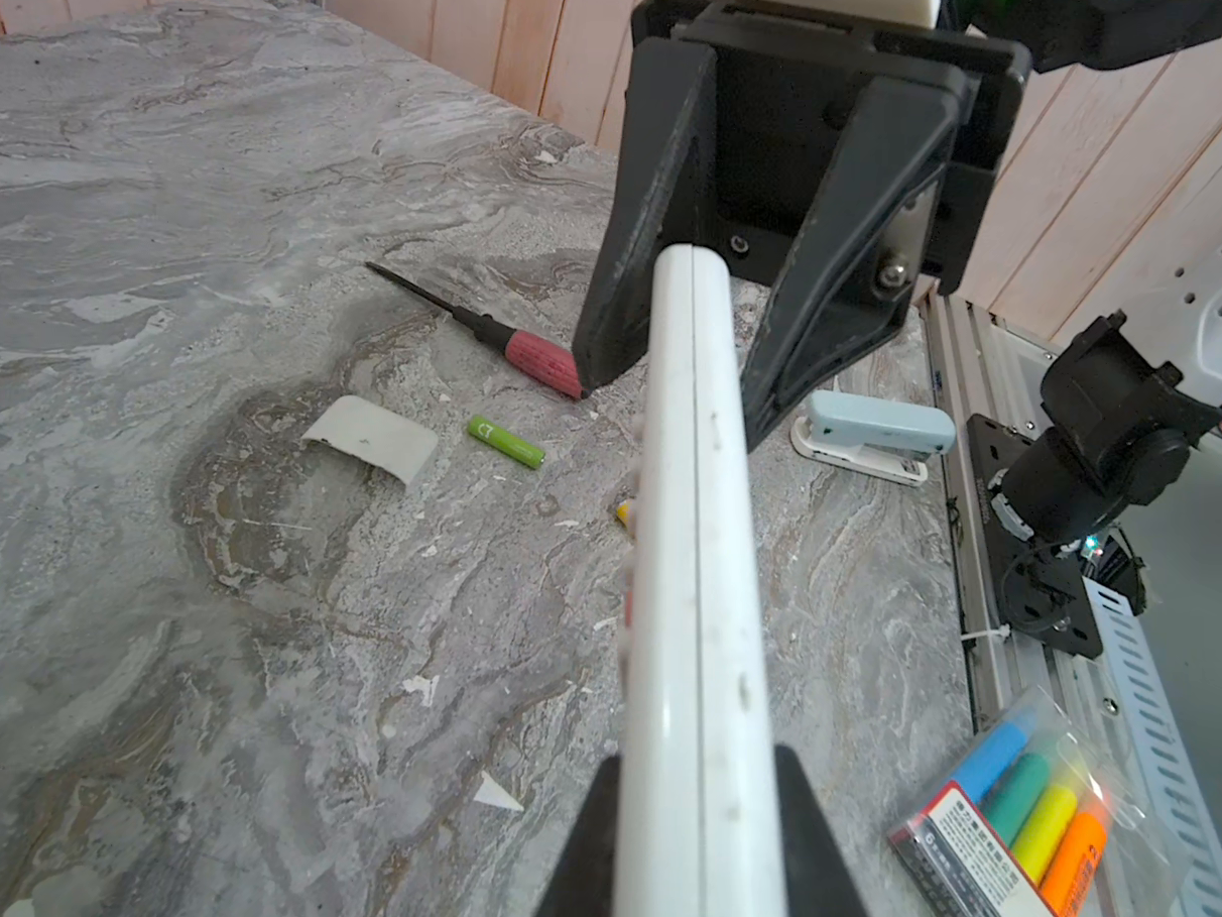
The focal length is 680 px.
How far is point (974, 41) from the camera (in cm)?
16.1
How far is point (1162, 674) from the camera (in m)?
0.444
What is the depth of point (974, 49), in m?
0.160
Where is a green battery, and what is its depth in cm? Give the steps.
Location: (523, 451)
Endpoints: (468, 422), (542, 461)
Size in pixels = √((542 - 468)² + (461 - 422)²) = 84 px
Physical size ≈ 4.4 cm
Depth = focal length · physical size / size in pixels = 680 · 4.4 / 84 = 35.6 cm
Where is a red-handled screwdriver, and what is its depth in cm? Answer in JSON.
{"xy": [536, 354], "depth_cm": 40.5}
